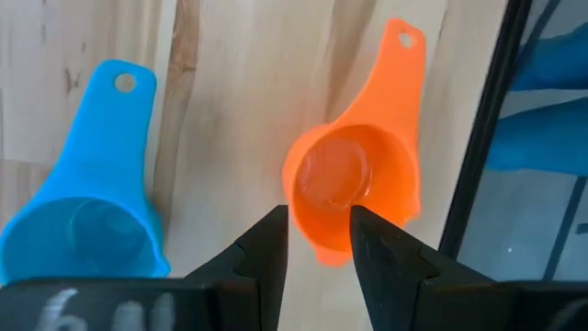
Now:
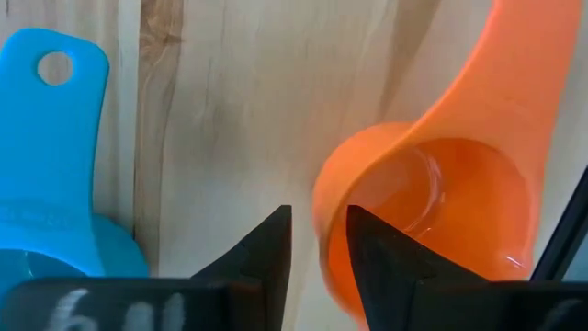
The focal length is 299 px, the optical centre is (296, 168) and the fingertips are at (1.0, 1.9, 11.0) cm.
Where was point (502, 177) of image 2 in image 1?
[397, 154]
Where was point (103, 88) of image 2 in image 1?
[153, 96]
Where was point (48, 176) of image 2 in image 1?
[115, 150]
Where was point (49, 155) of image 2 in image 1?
[117, 137]
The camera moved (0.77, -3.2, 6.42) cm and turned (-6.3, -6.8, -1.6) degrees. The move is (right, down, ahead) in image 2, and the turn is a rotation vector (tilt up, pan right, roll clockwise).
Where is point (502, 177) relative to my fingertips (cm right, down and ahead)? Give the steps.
Same point in image 1: (397, 154)
Lens distortion: small
With the camera's turn undone = (397, 154) rotated by (6.3, 6.8, 1.6) degrees = (441, 123)
Disparity in x = 441 - 502 = -61 px
Pixels from centre = 441 - 296 = 145 px
Depth = (focal length × move right - pixels from centre × move ahead) / disparity = (299 × 0.77 - 145 × 6.42) / (-61) = (230.23 - 930.9) / (-61) = -700.67 / (-61) = 11.5 cm
Right of the camera = (x - centre x) × depth / focal length = (502 - 296) × 11.5 / 299 = 7.9 cm
Down from the camera = (y - centre y) × depth / focal length = (177 - 168) × 11.5 / 299 = 0.3 cm
From the fingertips = (right, down, depth) - fingertips = (7.9, 0.3, 11.5) - (1.0, 1.9, 11.0) = (6.9, -1.6, 0.5) cm
Between the fingers? no
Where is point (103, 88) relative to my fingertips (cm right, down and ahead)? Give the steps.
Same point in image 1: (153, 96)
Lens distortion: small
With the camera's turn undone = (153, 96) rotated by (6.3, 6.8, 1.6) degrees = (193, 61)
Disparity in x = 193 - 103 = 90 px
Pixels from centre = 193 - 296 = -103 px
Depth = (focal length × move right - pixels from centre × move ahead) / disparity = (299 × 0.77 - (-103) × 6.42) / 90 = (230.23 - (-661.26)) / 90 = 891.49 / 90 = 9.9 cm
Right of the camera = (x - centre x) × depth / focal length = (103 - 296) × 9.9 / 299 = -6.4 cm
Down from the camera = (y - centre y) × depth / focal length = (88 - 168) × 9.9 / 299 = -2.6 cm
From the fingertips = (right, down, depth) - fingertips = (-6.4, -2.6, 9.9) - (1.0, 1.9, 11.0) = (-7.4, -4.5, -1.1) cm
Between the fingers? no
